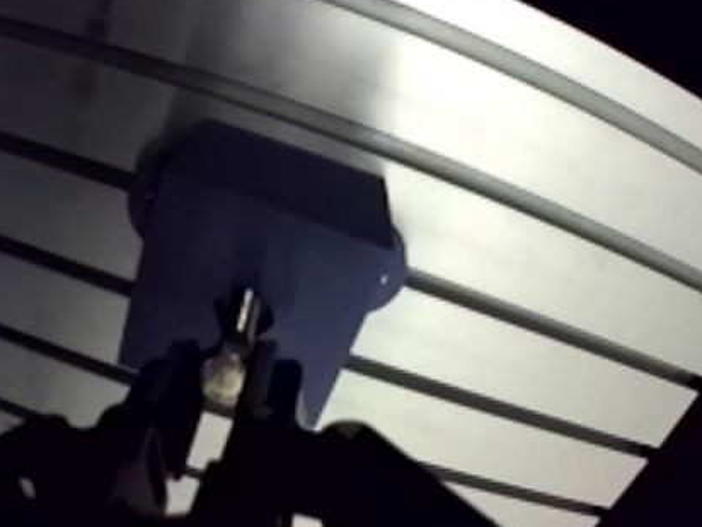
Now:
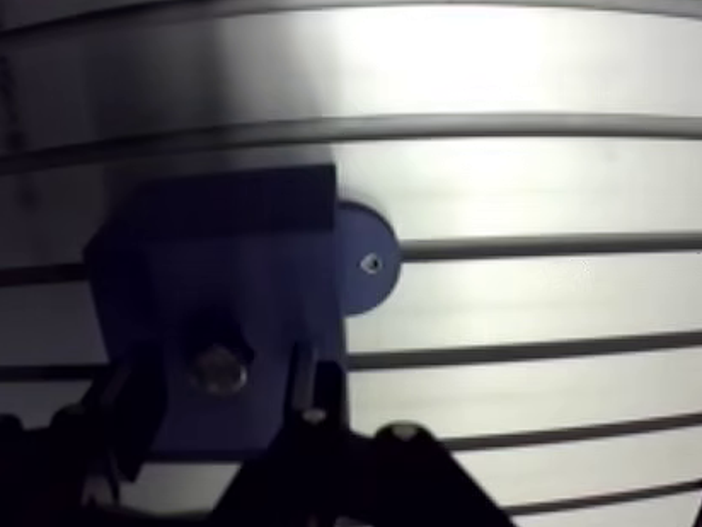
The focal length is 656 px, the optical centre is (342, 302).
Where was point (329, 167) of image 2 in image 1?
[379, 181]
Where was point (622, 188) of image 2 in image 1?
[600, 294]
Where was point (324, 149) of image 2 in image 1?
[371, 159]
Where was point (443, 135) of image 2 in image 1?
[477, 191]
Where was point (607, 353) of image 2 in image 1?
[526, 424]
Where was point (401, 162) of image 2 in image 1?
[432, 199]
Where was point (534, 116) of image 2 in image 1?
[555, 206]
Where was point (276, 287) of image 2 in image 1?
[316, 273]
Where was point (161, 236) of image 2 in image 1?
[232, 187]
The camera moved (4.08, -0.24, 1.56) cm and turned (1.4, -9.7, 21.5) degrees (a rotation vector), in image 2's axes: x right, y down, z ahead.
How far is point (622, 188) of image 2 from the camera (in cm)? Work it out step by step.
Same point in image 1: (600, 294)
Lens distortion: too large to triangulate
Depth ≈ 24.3 cm
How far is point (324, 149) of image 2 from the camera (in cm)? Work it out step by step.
Same point in image 1: (371, 159)
Lens distortion: small
Without the rotation = (371, 159) rotated by (-1.4, 9.7, -21.5) degrees = (428, 152)
Shift in x = 428 - 324 = 104 px
Pixels from centre = 428 - 342 = 86 px
Depth = (focal length · move right - pixels from centre · move ahead) / shift = (656 · 4.08 - 86 · 1.56) / 104 = (2676.48 - 134.16) / 104 = 2542.32 / 104 = 24.4 cm
